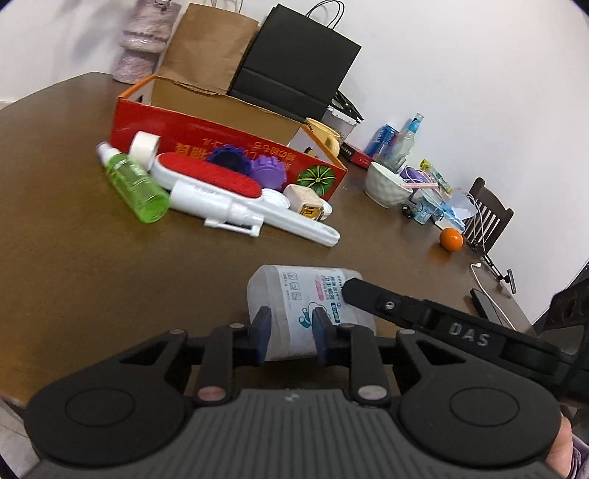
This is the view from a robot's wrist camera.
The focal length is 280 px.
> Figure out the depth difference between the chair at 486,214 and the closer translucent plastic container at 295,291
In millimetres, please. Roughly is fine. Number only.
824
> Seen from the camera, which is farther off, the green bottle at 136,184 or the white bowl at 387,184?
white bowl
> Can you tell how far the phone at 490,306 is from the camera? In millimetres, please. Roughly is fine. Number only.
477
